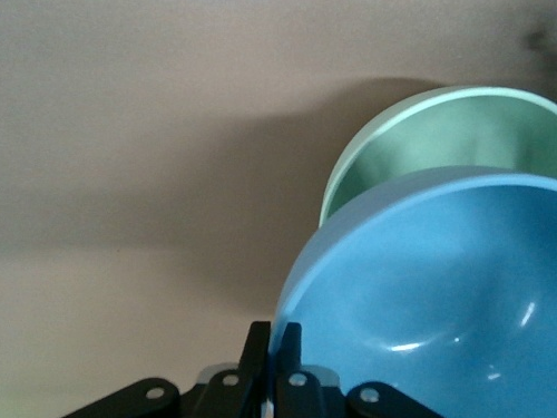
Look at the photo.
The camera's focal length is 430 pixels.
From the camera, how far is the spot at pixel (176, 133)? 23.0 centimetres
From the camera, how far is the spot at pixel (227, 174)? 24.3 centimetres
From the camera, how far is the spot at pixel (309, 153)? 23.8 centimetres
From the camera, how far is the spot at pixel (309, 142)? 23.5 centimetres
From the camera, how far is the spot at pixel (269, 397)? 14.3 centimetres
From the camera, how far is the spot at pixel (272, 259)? 27.3 centimetres
